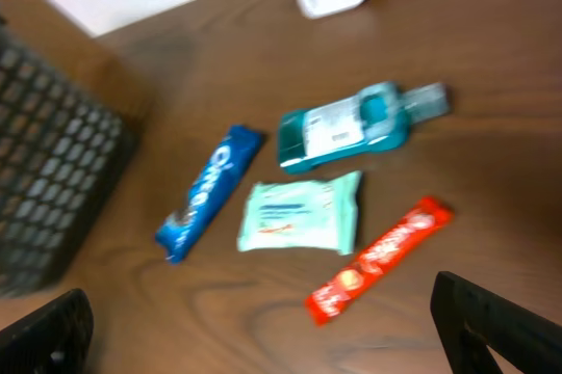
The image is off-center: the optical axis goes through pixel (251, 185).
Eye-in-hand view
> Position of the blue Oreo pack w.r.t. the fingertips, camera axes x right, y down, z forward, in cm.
[-9.2, 2.6, 33.6]
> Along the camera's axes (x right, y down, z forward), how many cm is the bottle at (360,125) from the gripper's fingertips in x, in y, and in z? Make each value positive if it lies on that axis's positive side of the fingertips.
[10.7, -9.5, 23.8]
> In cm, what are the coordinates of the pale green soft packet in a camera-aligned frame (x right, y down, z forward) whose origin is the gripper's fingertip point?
[5.0, -0.5, 25.4]
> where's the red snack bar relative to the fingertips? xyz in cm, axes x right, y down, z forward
[15.4, -0.8, 19.6]
